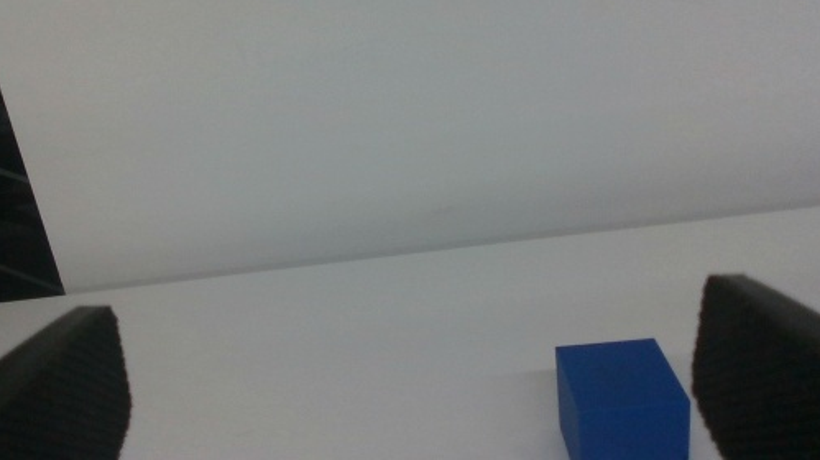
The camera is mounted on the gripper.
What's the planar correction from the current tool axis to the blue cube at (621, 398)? right: 10.4 centimeters / down: 14.9 centimeters
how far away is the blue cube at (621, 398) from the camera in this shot ~33.3 centimeters
